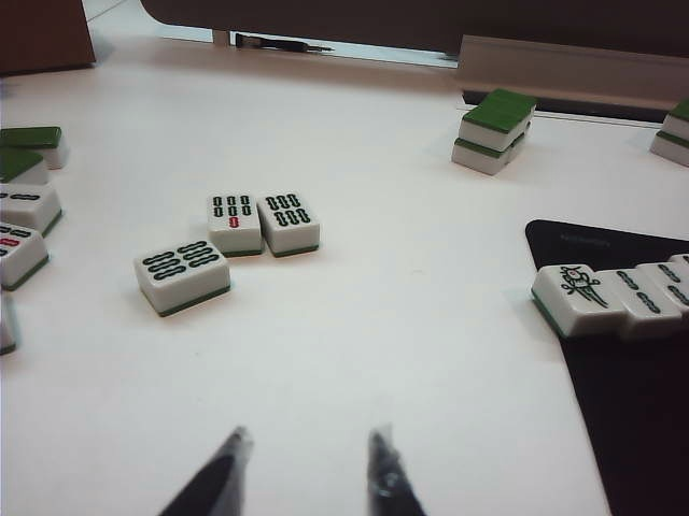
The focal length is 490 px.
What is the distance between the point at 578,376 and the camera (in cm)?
26.6

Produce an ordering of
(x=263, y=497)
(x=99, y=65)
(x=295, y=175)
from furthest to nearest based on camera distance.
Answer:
(x=99, y=65)
(x=295, y=175)
(x=263, y=497)

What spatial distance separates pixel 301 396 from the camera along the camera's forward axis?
0.799 ft

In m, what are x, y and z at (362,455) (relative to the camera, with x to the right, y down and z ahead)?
(0.004, 0.089, 0.221)

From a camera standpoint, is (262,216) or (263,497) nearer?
(263,497)

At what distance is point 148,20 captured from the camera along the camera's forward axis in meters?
0.772

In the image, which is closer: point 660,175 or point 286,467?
point 286,467

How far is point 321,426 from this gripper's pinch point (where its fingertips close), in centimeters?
14.2

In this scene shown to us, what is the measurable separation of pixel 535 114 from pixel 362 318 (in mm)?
426

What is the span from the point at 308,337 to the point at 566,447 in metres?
0.141

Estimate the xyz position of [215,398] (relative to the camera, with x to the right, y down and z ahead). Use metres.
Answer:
(-0.067, 0.068, 0.238)

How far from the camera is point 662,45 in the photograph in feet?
2.118

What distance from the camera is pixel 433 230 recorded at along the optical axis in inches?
14.65

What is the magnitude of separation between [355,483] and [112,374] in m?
0.131

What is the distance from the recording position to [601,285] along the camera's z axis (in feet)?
0.968

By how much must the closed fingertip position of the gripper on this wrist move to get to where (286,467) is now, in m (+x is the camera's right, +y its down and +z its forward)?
(-0.020, 0.053, 0.119)

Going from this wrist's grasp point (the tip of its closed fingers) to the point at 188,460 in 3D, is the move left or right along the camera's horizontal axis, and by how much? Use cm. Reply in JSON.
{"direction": "left", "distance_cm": 6.2}

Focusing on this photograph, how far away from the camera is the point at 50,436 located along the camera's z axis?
0.706ft

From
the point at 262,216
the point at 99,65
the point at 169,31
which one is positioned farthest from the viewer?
the point at 169,31

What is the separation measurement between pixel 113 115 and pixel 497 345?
42.6 centimetres

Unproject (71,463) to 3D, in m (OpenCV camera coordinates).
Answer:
(-0.119, 0.086, 0.207)

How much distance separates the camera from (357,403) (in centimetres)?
24.3

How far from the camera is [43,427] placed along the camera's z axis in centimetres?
21.9

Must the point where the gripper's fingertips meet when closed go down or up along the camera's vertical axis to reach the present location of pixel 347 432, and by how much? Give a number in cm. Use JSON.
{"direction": "down", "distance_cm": 4.4}

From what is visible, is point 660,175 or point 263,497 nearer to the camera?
point 263,497

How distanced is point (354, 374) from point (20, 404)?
15.8cm

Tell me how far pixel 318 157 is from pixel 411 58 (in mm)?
370
